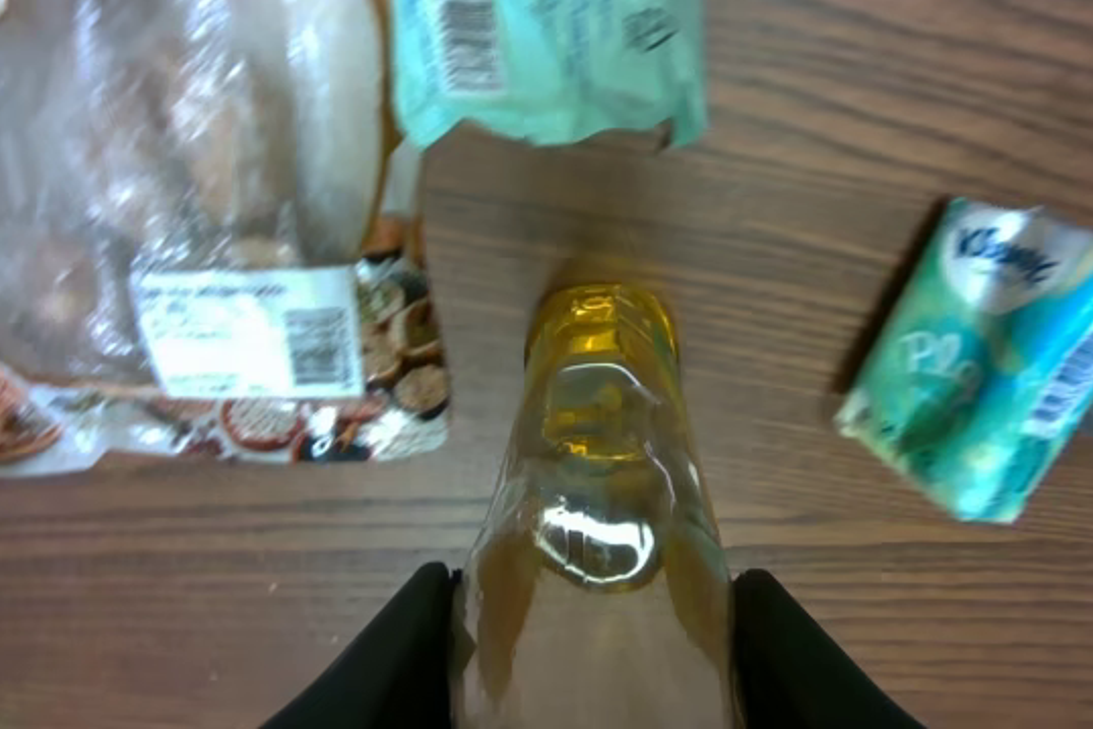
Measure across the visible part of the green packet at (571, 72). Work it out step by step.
True size ≈ 7.4 cm
Edge pixels: (395, 72), (703, 72)
Size in the image = 703 - 395 = 308 px
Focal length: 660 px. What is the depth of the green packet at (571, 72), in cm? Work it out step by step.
Depth = focal length * true size / size in the image = 660 * 7.4 / 308 = 15.9 cm
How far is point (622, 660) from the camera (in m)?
0.074
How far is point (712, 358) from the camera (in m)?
0.206
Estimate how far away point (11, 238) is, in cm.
14.8
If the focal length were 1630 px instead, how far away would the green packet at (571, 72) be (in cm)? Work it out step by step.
Depth = focal length * true size / size in the image = 1630 * 7.4 / 308 = 39.2 cm
